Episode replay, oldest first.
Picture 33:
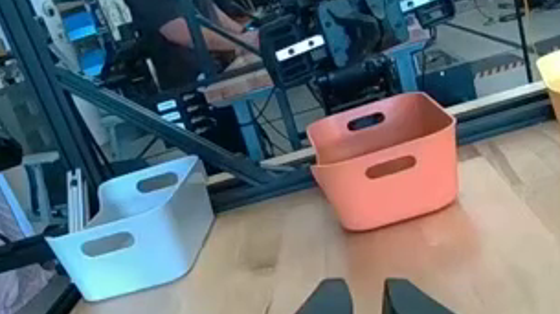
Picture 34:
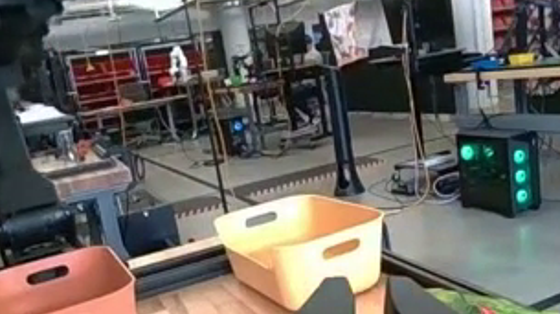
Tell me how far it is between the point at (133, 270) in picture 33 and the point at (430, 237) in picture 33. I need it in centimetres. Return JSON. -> {"estimate_cm": 30.0}
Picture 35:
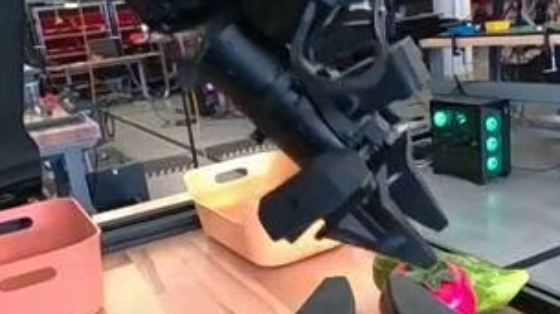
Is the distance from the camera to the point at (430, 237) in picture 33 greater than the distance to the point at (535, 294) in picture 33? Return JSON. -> {"estimate": true}
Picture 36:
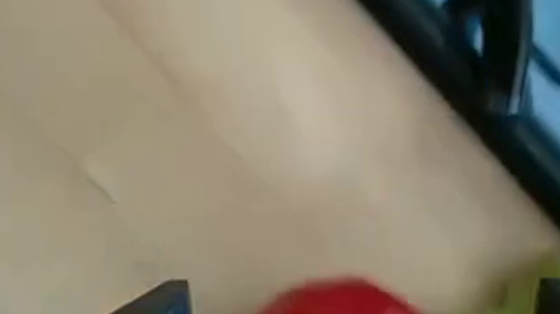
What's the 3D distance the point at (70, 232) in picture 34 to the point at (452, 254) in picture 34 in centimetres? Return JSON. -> {"estimate_cm": 285.5}
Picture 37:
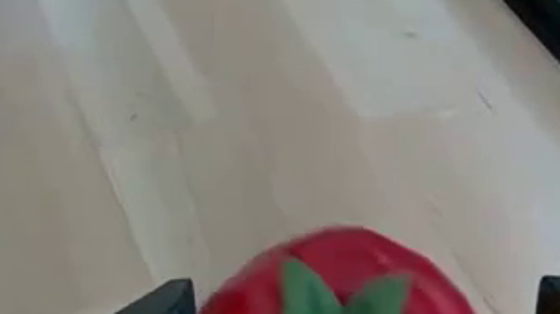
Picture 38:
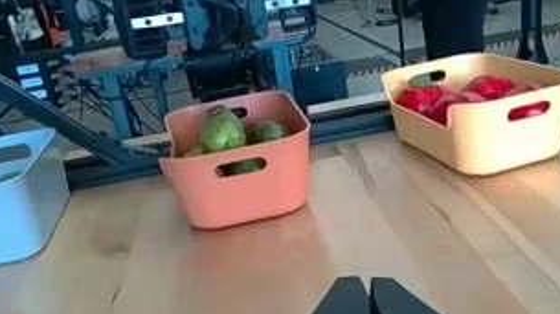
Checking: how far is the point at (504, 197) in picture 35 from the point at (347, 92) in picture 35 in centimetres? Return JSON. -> {"estimate_cm": 339.5}
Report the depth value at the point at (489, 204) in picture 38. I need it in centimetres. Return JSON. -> {"estimate_cm": 52.2}
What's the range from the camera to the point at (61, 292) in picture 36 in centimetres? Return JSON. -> {"estimate_cm": 18.7}
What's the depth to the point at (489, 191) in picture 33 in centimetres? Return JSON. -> {"estimate_cm": 55.3}
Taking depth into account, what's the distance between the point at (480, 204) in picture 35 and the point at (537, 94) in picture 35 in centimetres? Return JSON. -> {"estimate_cm": 77.5}
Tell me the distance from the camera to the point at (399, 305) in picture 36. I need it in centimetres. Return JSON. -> {"estimate_cm": 16.7}
